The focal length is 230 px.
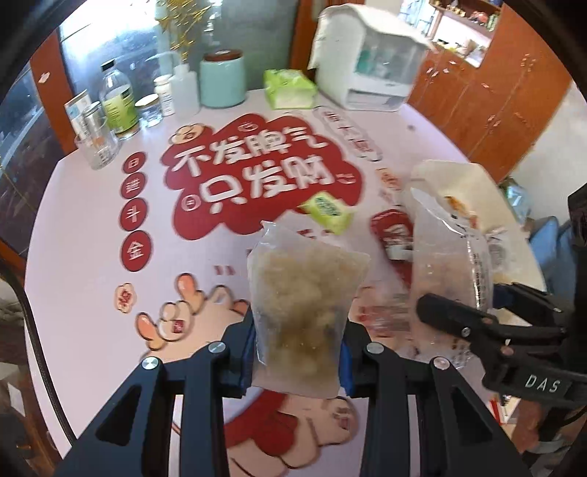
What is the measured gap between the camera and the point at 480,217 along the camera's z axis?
1.232 ft

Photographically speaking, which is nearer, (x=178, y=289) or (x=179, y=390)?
(x=179, y=390)

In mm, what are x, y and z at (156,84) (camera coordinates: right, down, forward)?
(-307, -371, 338)

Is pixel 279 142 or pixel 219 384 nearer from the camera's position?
pixel 219 384

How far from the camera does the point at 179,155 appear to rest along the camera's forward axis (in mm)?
351

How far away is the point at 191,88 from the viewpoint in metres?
0.37

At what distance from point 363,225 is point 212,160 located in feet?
0.89

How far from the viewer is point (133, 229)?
0.898 ft

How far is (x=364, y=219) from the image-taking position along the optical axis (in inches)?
13.02

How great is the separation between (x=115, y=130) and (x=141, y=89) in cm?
11.7

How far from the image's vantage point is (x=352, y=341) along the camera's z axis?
3.26 inches

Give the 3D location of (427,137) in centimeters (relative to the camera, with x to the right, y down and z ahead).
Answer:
(39.4, -32.6, 51.2)

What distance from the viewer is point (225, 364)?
0.07 m

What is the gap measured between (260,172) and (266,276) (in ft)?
0.96

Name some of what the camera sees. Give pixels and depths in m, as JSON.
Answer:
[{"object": "teal canister", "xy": [221, 79], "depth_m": 0.369}, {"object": "white appliance", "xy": [371, 69], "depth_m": 0.394}, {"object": "green tissue pack", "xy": [290, 88], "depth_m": 0.413}]

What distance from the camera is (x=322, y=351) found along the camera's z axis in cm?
8.9

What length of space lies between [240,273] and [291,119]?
0.36m

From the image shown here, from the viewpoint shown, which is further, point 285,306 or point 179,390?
point 285,306
